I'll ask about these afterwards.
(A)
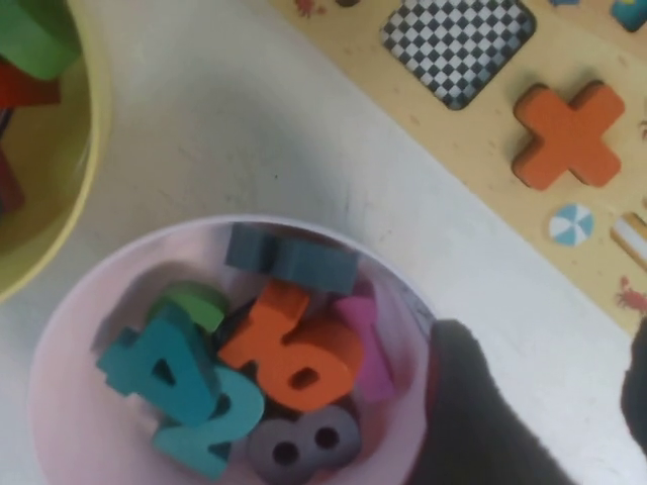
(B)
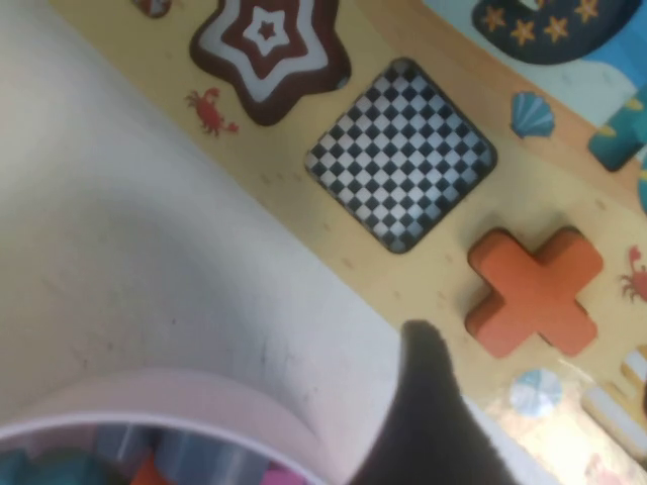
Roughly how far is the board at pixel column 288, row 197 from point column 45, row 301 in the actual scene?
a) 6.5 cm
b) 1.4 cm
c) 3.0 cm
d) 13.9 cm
a
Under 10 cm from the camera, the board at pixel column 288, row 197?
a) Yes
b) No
b
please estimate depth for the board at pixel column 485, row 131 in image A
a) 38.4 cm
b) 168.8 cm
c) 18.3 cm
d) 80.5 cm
c
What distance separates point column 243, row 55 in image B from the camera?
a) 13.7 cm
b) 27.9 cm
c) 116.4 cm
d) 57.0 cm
a
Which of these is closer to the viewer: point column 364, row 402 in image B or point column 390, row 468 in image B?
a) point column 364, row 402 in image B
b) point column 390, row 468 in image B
b
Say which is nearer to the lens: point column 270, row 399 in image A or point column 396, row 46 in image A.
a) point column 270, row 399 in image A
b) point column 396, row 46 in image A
b
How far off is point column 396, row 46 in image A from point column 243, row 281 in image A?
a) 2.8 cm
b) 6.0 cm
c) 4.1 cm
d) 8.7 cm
d
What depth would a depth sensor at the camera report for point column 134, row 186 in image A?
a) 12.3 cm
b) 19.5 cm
b
